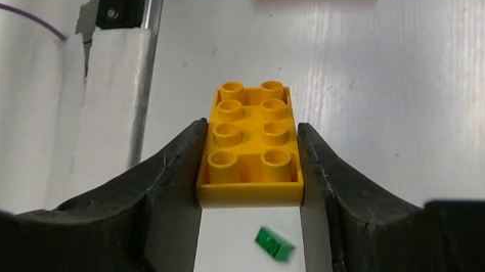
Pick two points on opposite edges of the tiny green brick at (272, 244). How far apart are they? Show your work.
Actual size ~ 3.5 cm
Edges: (257, 235), (290, 255)
Size in the image = sqrt((290 - 257)**2 + (255 - 235)**2) = 39 px
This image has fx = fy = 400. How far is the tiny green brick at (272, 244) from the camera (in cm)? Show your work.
Distance from the camera = focal length * actual size / size in the image = 400 * 3.5 / 39 = 35.9 cm
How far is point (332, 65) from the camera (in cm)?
39.5
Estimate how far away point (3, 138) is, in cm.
56.7
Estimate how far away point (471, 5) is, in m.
0.357
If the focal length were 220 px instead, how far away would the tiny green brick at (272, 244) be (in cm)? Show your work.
Distance from the camera = focal length * actual size / size in the image = 220 * 3.5 / 39 = 19.7 cm
